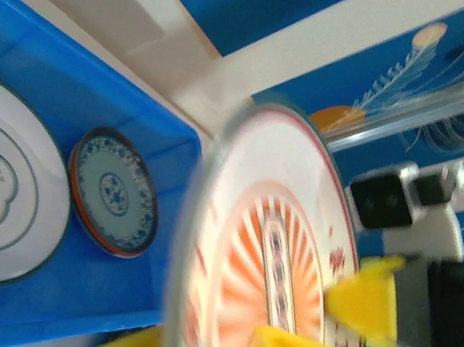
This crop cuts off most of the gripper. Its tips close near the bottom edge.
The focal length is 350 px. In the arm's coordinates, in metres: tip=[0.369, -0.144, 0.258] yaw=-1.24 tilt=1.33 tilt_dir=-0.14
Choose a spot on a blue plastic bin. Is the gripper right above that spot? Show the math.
Blue plastic bin: pixel (87, 291)
Where the gripper would land: (212, 343)
Error right in the image ≈ 0.159 m (as if seen from straight overhead; perspective puts the point's pixel left of the landing spot)
Error up in the image ≈ 0.114 m
Image right, in the arm's axes = (cos(yaw), sin(yaw)) = (cos(-1.24), sin(-1.24)) = (0.325, -0.946)
Image up, in the arm's axes = (-sin(yaw), cos(yaw)) = (0.946, 0.325)
Move = error right × image right + error up × image up = 0.159 × (0.325, -0.946) + 0.114 × (0.946, 0.325) = (0.160, -0.113) m
New position = tip + move = (0.369, -0.144) + (0.160, -0.113) = (0.529, -0.257) m
Length of the move = √(0.160² + (-0.113)²) = 0.196 m
Lined up (within 0.02 m)? 0.196 ≥ 0.02, so no
